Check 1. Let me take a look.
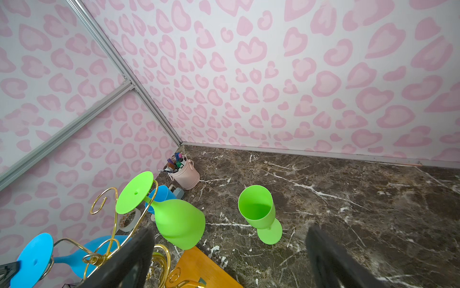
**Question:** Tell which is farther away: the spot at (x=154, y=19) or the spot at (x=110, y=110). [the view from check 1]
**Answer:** The spot at (x=110, y=110)

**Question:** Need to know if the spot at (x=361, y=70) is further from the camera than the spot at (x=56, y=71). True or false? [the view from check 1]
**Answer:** False

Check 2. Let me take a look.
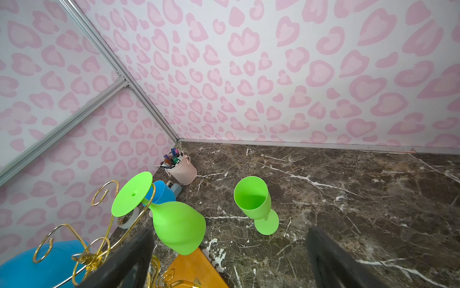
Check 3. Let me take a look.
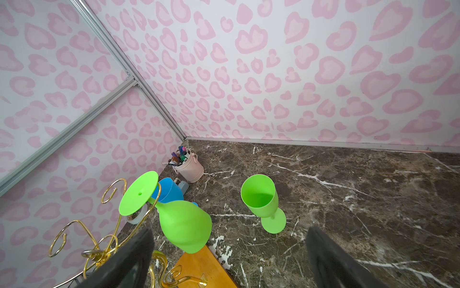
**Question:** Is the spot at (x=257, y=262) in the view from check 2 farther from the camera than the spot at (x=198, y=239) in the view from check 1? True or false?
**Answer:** True

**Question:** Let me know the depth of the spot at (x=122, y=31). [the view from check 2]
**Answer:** 60.6cm

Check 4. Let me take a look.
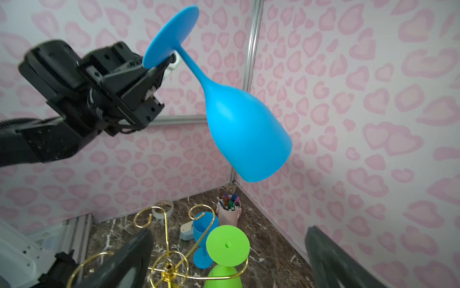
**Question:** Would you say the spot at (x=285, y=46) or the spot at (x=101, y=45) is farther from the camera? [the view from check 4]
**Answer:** The spot at (x=285, y=46)

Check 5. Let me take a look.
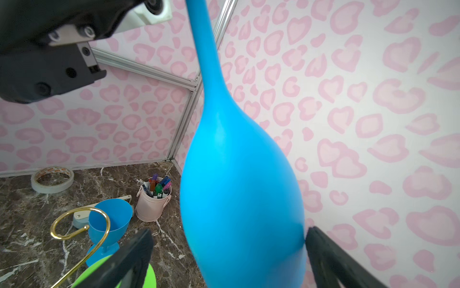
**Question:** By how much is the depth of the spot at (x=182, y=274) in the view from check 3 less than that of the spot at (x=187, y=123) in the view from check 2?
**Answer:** 39.6cm

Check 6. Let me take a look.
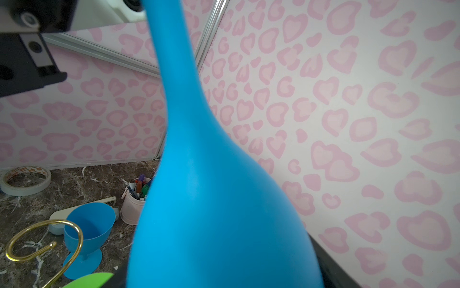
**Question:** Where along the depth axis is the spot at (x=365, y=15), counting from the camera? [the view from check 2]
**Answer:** 33.5cm

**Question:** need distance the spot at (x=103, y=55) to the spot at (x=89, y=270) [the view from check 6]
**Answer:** 54.2cm

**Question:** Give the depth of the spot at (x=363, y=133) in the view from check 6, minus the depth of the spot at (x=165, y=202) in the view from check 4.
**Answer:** -40.9cm

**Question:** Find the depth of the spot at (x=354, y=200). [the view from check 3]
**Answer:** 43.0cm

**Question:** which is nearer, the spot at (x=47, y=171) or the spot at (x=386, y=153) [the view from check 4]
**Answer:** The spot at (x=386, y=153)

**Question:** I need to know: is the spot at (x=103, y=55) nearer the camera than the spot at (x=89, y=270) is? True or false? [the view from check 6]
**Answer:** False

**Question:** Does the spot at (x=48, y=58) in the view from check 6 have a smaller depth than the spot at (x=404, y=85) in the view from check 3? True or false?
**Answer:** True

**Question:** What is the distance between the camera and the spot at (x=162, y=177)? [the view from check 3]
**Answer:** 83.4cm

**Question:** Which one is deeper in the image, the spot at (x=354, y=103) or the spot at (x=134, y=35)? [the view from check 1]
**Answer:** The spot at (x=134, y=35)

